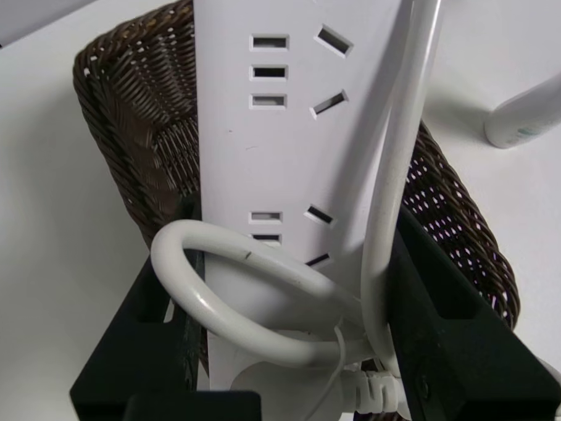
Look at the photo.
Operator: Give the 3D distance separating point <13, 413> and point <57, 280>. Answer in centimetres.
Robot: About 10.4 cm.
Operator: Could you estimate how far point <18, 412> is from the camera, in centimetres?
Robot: About 29.0 cm.
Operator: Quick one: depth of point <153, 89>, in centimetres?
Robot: About 30.4 cm.
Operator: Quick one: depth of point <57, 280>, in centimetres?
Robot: About 31.4 cm.
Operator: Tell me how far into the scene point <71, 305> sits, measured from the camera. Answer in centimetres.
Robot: About 31.3 cm.
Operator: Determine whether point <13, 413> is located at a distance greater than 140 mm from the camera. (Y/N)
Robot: Y.
